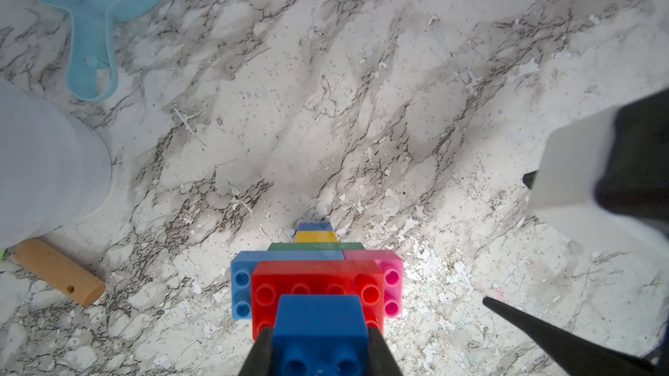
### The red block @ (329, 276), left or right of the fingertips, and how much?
6 millimeters to the right.

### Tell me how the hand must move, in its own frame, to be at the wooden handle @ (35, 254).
255 millimeters to the left; 60 millimeters down; 120 millimeters forward.

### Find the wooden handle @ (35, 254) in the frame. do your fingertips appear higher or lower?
Lower.

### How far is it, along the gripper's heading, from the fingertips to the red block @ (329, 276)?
About 13 millimeters.

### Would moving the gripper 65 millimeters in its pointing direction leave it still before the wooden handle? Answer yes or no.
Yes.

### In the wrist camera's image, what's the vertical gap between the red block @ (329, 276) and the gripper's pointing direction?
16 millimeters up.

